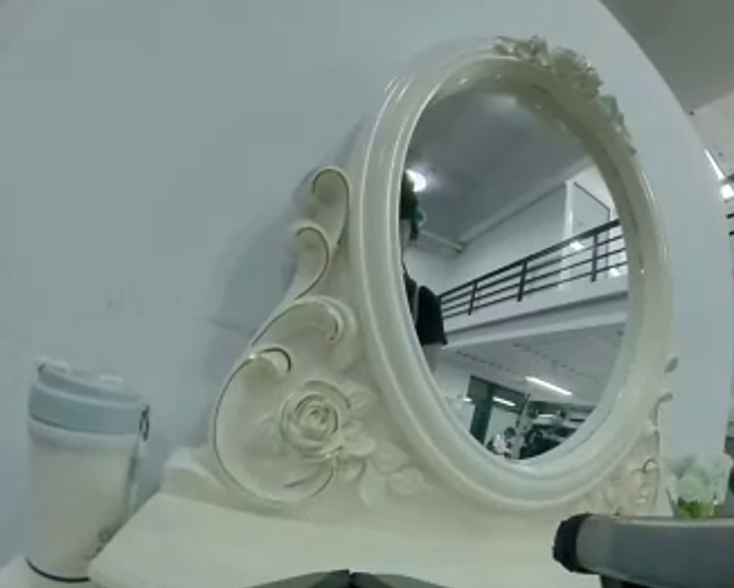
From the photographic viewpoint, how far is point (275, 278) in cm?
36.0

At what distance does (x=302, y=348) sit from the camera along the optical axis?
0.30 meters

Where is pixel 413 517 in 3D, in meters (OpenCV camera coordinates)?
(0.049, 0.223, 0.291)

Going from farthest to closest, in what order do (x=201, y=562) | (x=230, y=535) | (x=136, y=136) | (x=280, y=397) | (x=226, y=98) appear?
(x=226, y=98) → (x=136, y=136) → (x=280, y=397) → (x=230, y=535) → (x=201, y=562)

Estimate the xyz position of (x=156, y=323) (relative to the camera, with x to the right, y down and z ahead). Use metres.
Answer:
(-0.211, 0.020, 0.311)

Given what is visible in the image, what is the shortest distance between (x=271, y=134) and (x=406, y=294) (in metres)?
0.25

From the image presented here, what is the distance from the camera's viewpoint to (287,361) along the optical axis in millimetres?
291

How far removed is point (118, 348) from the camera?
0.961 feet

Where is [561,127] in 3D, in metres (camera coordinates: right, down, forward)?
(0.327, -0.302, 0.549)

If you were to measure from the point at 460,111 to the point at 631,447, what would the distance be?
540 mm

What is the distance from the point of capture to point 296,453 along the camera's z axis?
0.862 feet

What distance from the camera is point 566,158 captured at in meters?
0.54

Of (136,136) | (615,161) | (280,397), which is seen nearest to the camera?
(280,397)

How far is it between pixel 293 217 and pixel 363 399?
8.37 inches

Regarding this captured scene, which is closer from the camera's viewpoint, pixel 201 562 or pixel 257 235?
pixel 201 562

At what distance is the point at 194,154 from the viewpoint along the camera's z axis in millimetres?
365

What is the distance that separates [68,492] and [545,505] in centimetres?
47.7

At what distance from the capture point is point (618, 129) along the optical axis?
525mm

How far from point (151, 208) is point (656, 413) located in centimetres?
75.0

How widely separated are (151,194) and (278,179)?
0.14m

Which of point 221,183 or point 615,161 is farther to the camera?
point 615,161

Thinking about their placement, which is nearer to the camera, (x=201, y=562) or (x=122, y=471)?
(x=201, y=562)

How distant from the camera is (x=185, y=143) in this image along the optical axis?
1.198 ft
